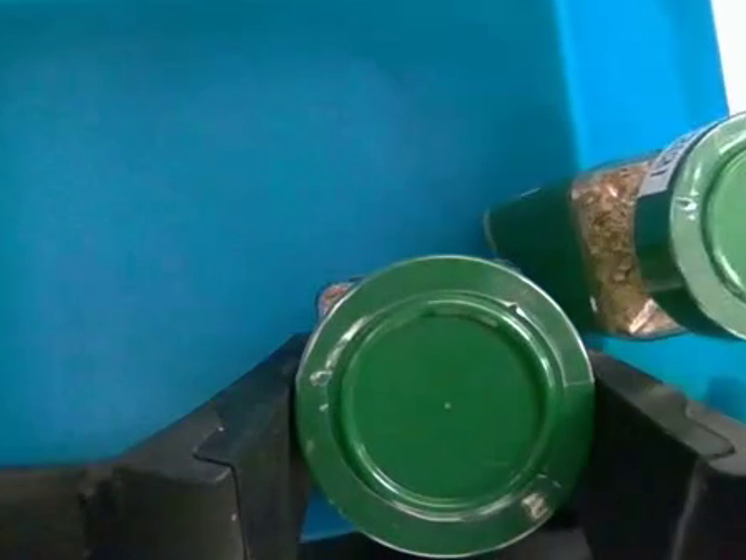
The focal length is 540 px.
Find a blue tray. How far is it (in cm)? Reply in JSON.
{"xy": [163, 138], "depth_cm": 19.7}
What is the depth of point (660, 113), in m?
0.168
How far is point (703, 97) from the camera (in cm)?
15.2
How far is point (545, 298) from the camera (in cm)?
8.4
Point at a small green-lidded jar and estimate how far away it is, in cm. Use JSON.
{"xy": [710, 238], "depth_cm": 10.1}
